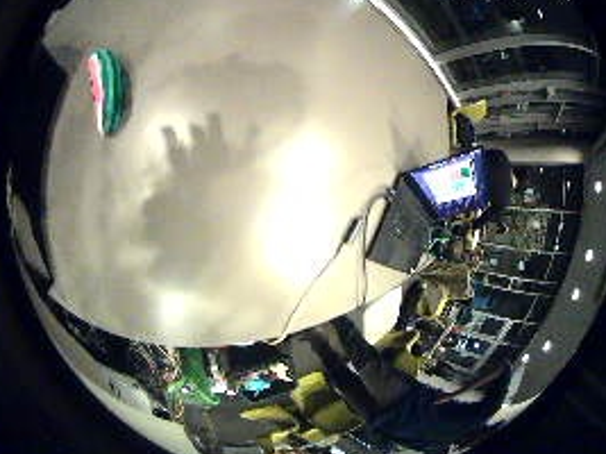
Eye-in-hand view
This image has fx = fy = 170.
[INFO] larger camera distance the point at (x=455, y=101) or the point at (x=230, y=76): the point at (x=455, y=101)
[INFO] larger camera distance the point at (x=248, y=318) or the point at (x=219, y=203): the point at (x=248, y=318)
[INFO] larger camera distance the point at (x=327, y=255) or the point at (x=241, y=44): the point at (x=327, y=255)
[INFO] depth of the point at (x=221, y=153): 0.213 metres
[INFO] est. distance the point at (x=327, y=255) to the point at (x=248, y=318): 0.199 metres
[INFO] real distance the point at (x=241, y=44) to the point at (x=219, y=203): 0.261 metres
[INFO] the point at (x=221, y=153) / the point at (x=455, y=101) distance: 3.355 metres
